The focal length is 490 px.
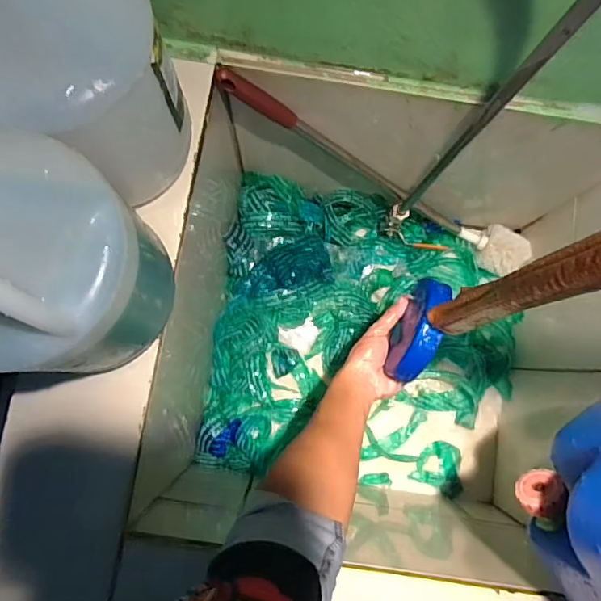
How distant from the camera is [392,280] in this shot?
0.845 m

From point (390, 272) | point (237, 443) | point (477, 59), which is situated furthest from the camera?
point (390, 272)

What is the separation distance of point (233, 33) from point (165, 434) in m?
0.521

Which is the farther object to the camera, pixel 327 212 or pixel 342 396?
pixel 327 212

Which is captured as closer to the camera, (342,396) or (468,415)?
(342,396)

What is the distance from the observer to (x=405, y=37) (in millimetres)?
449

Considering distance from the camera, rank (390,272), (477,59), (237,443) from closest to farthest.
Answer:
(477,59)
(237,443)
(390,272)

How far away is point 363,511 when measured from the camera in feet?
2.577

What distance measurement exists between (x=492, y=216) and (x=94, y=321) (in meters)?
0.725

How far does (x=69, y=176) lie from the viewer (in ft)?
0.905

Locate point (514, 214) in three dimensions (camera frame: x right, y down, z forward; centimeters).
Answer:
(36.1, -14.6, 82.4)

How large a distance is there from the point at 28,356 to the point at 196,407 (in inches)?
19.87

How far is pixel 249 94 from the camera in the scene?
52.0cm

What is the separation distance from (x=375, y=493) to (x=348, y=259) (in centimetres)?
38.6

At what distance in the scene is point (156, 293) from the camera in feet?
1.291

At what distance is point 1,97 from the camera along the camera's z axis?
0.300 m

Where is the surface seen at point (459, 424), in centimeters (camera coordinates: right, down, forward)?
(26.5, 20.7, 81.4)

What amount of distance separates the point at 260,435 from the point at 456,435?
32.5 centimetres

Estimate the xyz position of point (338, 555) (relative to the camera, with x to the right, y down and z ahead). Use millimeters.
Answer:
(29, 194, 371)

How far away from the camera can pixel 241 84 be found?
0.511 metres

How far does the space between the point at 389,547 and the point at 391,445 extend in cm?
16.1

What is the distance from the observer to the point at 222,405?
0.765 m
